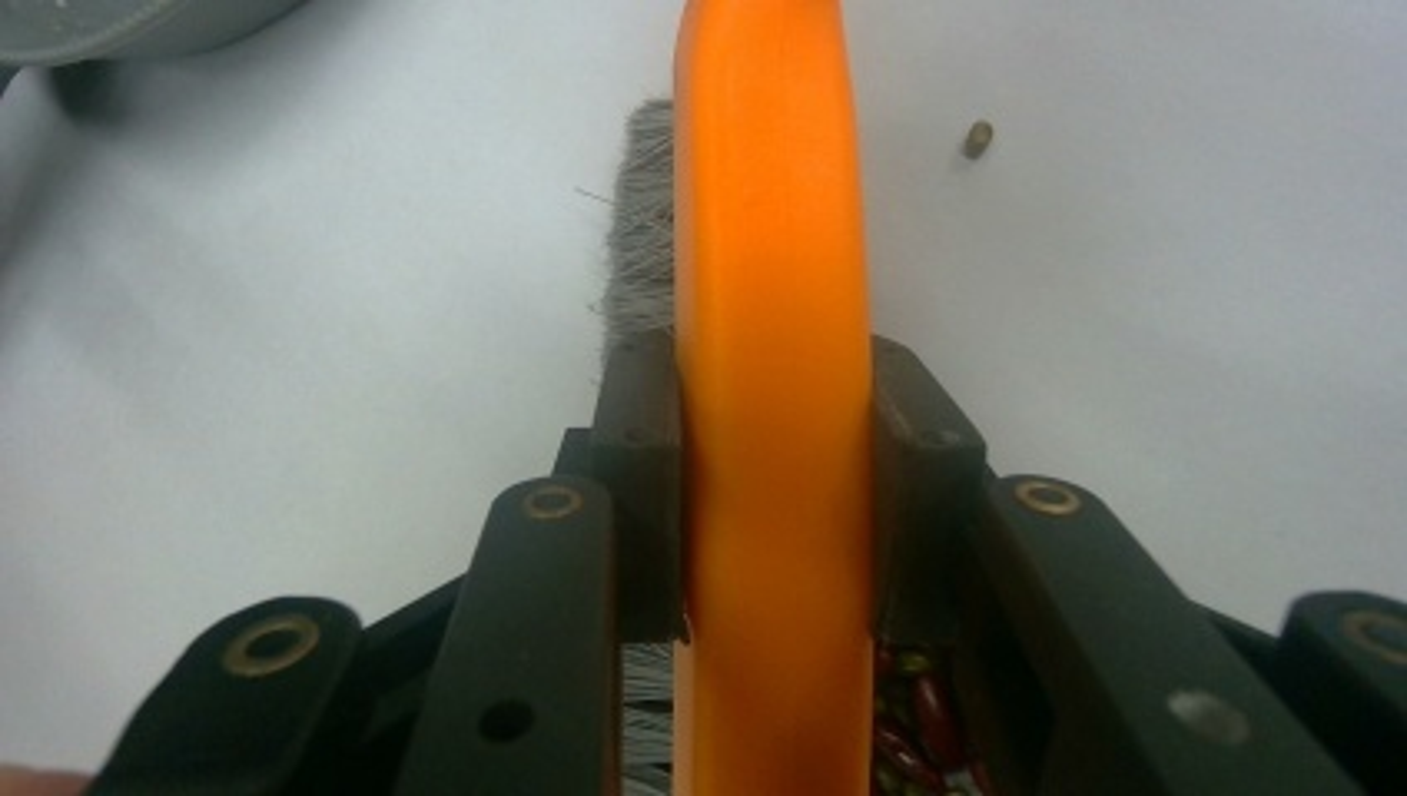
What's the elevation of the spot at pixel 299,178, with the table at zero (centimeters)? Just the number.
0.0

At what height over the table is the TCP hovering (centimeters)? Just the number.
2.4

